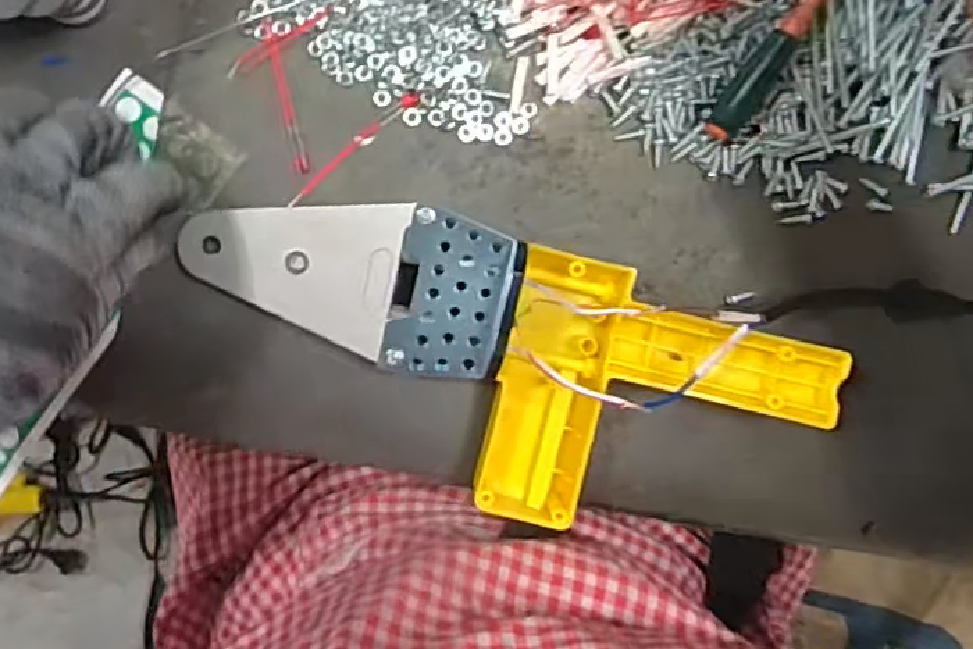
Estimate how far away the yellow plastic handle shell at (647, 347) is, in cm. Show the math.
Opposite edges: (507, 344), (839, 423)
Actual size ≈ 15.0 cm
Size in pixels = √((839 − 507)² + (423 − 344)²) = 341 px
Focal length ≈ 790 px
Distance = focal length × actual size ÷ size in pixels = 790 × 15.0 ÷ 341 = 34.8 cm
